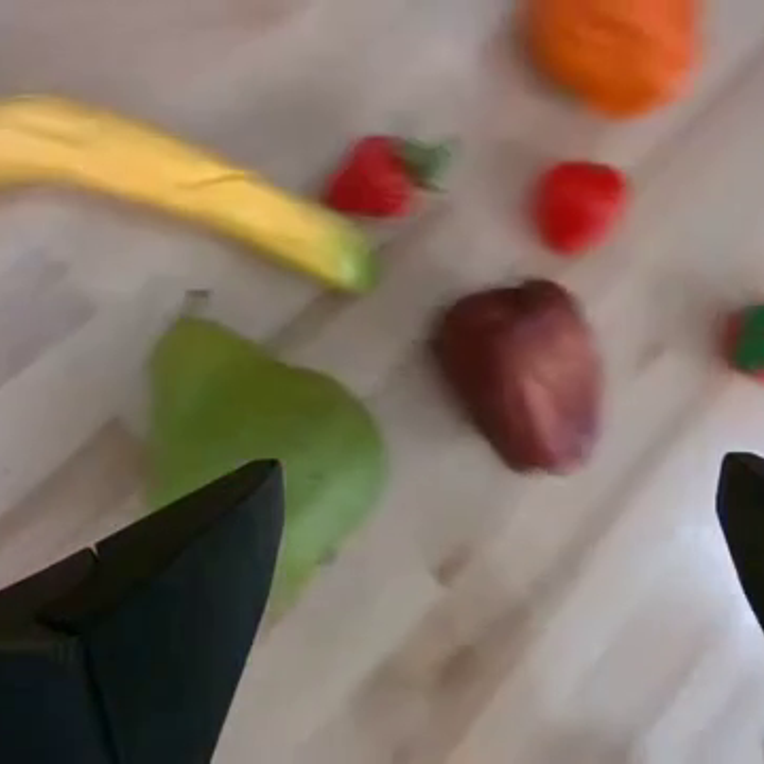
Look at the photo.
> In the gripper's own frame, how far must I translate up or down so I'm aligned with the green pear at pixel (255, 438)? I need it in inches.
You'd move 1.3 inches down.
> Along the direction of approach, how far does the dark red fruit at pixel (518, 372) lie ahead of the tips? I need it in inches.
Something like 5.4 inches.
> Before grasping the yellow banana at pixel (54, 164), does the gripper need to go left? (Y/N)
Y
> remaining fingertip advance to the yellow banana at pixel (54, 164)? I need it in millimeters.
Approx. 119 millimeters.
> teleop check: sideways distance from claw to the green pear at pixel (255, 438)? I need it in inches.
2.7 inches left.
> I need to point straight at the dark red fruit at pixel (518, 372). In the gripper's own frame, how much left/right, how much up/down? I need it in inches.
Go 0.5 inches right and 1.1 inches down.
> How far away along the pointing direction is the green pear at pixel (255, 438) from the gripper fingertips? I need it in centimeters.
I'd say 9.2 centimeters.
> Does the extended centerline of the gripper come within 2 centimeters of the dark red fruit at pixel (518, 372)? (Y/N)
N
